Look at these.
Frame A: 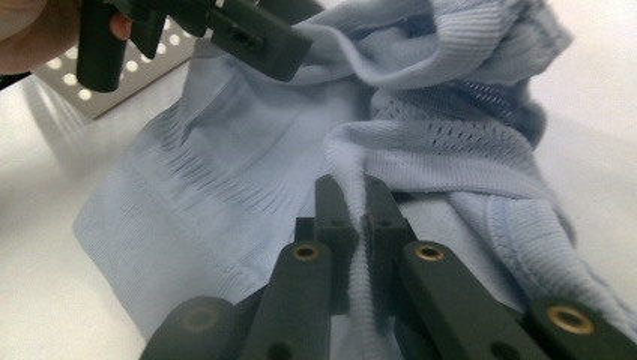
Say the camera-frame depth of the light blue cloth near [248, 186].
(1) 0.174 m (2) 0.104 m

1

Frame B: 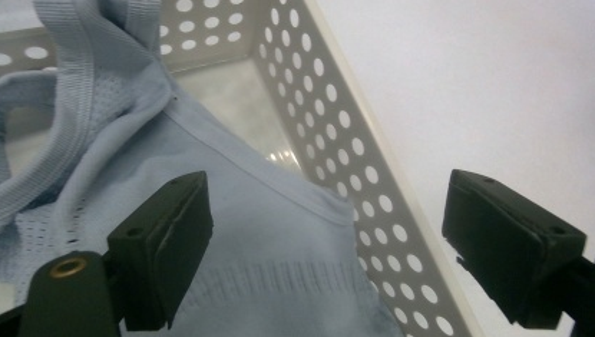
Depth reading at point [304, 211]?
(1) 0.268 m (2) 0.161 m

2

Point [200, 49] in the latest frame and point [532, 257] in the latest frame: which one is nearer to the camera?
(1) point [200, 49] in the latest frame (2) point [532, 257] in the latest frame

2

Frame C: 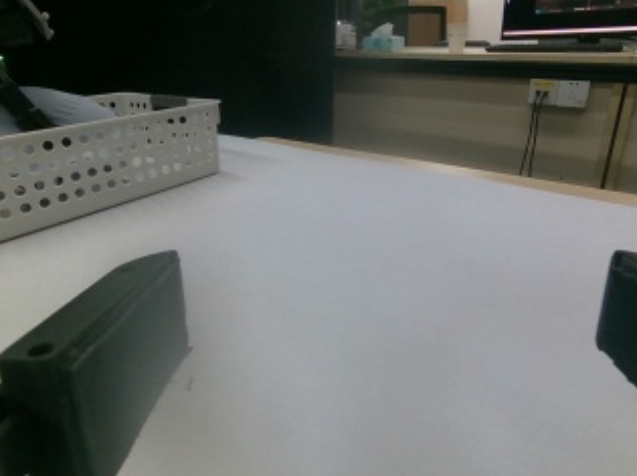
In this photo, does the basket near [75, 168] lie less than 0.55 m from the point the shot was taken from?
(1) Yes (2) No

1

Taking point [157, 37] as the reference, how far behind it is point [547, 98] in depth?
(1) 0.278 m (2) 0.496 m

1

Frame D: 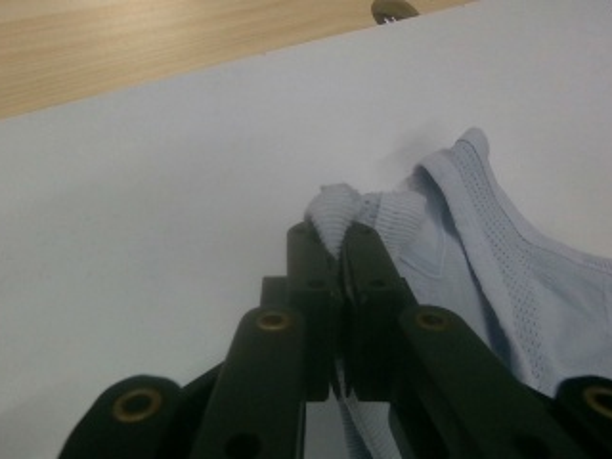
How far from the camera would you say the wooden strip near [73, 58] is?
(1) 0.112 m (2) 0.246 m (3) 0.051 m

2

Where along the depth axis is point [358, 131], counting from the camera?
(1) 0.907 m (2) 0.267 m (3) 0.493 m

2

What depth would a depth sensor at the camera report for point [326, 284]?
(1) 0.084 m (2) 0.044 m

1

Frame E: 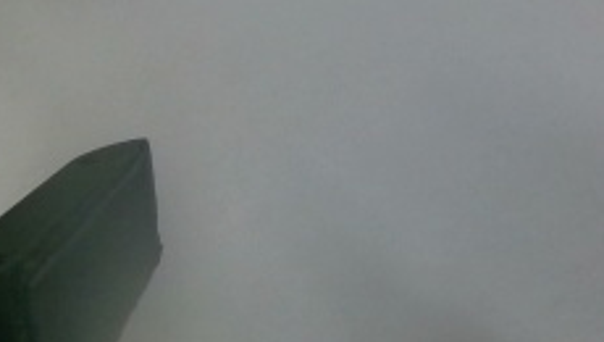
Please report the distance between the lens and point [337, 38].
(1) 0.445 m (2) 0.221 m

2

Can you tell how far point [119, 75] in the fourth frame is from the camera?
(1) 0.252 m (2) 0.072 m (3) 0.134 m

1

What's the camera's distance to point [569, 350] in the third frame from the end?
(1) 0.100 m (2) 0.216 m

2

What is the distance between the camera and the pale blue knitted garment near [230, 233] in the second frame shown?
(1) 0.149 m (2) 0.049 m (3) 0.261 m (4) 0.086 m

1

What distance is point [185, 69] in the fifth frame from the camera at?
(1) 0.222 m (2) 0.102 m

1

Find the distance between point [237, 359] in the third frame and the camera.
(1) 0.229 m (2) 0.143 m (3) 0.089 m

1

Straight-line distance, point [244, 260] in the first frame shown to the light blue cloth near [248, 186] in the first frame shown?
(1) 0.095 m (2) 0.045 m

2

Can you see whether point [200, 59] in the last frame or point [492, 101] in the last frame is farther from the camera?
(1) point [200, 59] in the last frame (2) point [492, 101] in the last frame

1

